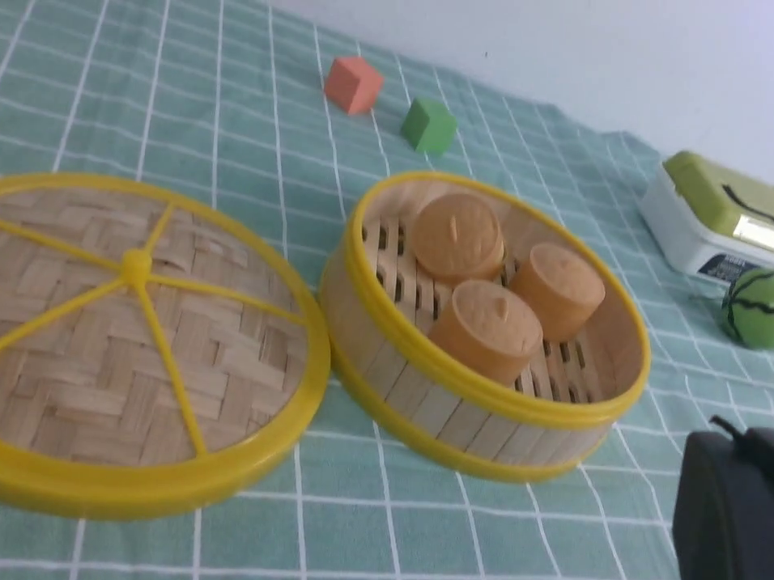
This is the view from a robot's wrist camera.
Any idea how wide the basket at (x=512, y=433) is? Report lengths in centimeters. 19.8 cm.
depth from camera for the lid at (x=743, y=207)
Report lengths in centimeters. 73.6 cm.
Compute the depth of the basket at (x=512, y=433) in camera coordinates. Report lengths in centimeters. 41.2 cm.
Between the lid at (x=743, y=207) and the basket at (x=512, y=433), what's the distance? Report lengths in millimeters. 449 mm.
